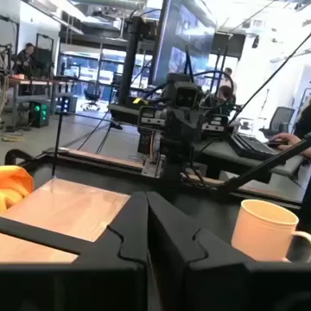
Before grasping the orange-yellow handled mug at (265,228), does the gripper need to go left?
No
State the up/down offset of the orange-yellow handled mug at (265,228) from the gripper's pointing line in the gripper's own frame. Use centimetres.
I'd say 17.2 centimeters down.
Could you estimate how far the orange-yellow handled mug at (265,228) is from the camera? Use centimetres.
About 39.4 centimeters.
